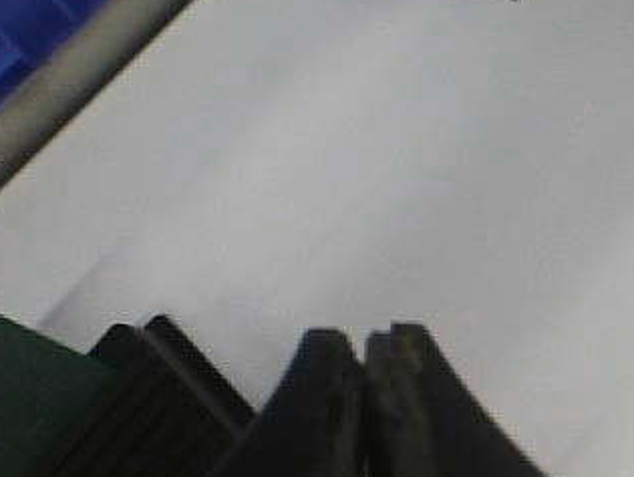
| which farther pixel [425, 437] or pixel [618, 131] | pixel [618, 131] |
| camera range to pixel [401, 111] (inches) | 18 |
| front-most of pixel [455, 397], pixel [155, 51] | pixel [455, 397] |
